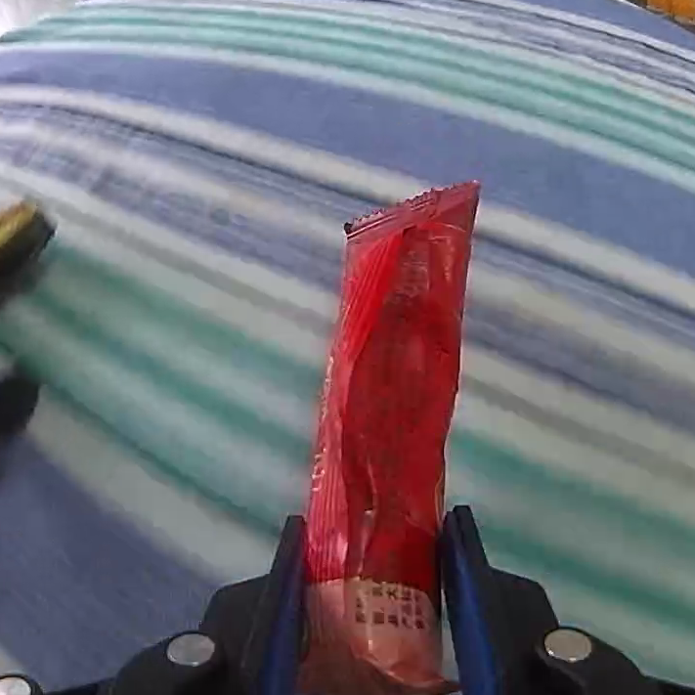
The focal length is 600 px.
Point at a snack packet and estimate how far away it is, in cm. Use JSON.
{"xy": [374, 497], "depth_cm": 10.7}
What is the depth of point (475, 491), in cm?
14.9
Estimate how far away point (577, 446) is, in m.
0.154
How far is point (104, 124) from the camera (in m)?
0.251
